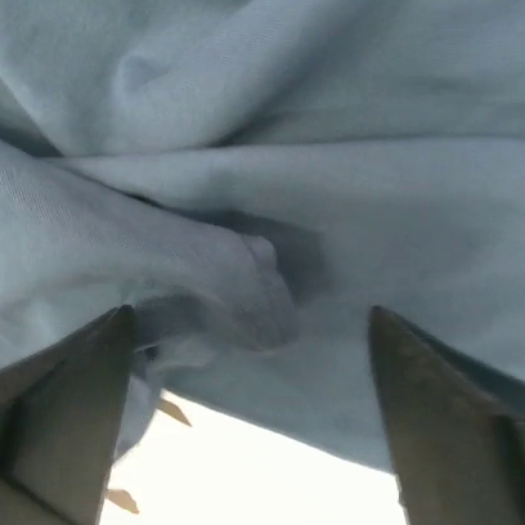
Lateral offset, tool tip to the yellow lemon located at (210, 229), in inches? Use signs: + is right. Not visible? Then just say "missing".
missing
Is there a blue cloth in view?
Yep.
